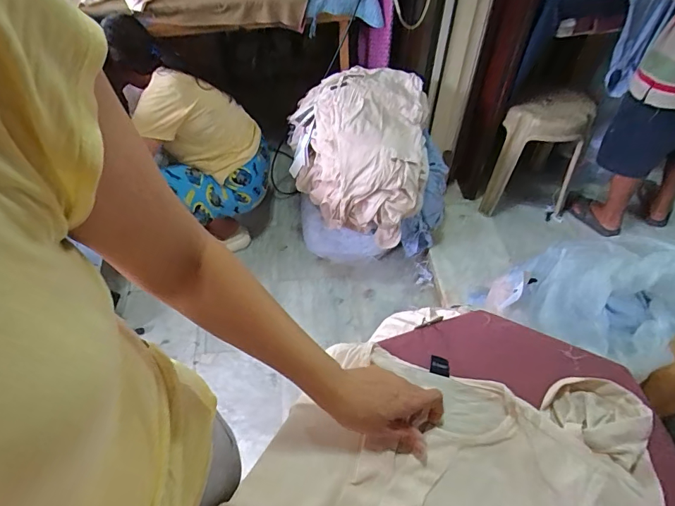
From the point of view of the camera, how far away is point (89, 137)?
0.686ft

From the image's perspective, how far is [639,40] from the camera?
4.517ft

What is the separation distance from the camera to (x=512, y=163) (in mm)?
1675

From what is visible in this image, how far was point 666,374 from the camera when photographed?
3.437 feet

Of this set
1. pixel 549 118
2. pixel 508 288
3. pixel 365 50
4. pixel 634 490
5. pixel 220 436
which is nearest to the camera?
pixel 634 490

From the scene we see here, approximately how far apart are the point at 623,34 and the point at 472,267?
0.851 metres

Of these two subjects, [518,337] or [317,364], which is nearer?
[317,364]

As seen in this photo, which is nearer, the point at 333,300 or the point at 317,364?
the point at 317,364

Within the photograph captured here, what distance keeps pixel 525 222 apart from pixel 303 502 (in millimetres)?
1594

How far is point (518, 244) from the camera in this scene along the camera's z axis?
5.515ft

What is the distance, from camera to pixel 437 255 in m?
1.689

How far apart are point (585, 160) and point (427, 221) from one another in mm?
710

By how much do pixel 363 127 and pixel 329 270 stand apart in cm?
56.2

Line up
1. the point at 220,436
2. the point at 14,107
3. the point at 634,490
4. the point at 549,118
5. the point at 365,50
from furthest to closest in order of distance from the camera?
the point at 365,50
the point at 549,118
the point at 220,436
the point at 634,490
the point at 14,107

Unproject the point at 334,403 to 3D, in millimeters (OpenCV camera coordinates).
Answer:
(-4, 160, 458)

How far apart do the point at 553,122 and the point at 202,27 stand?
1.268 meters

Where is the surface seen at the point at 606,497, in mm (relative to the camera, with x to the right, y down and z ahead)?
(261, 239, 439)

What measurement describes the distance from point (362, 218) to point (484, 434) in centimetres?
95.9

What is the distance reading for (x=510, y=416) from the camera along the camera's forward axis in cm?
51.8

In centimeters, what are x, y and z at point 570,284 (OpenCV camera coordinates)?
(61.8, 8.3, 119.5)

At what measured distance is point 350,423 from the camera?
0.467 meters

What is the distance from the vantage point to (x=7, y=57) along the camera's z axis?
0.551 feet

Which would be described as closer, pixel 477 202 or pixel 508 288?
pixel 508 288
